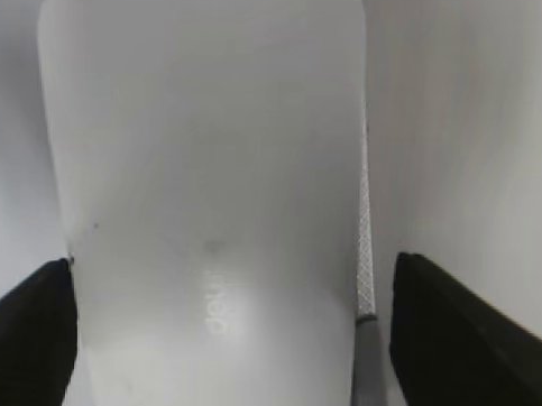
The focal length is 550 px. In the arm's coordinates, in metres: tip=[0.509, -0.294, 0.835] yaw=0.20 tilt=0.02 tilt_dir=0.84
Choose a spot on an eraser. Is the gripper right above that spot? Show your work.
Eraser: pixel (203, 177)
Going straight down, the gripper lands at: (228, 215)
Error right in the picture ~ -0.006 m
Error up in the picture ~ 0.027 m
Picture right, in the arm's axes = (cos(yaw), sin(yaw)) = (cos(0.20), sin(0.20)) = (0.980, 0.199)
Picture up, in the arm's axes = (-sin(yaw), cos(yaw)) = (-0.199, 0.980)
Move = error right * picture right + error up * picture up = -0.006 * (0.980, 0.199) + 0.027 * (-0.199, 0.980) = (-0.011, 0.025) m
New position = tip + move = (0.509, -0.294) + (-0.011, 0.025) = (0.498, -0.269) m
Length of the move = sqrt((-0.011)**2 + 0.025**2) = 0.027 m
Lined up (within 0.02 m)? 0.027 >= 0.02, so no
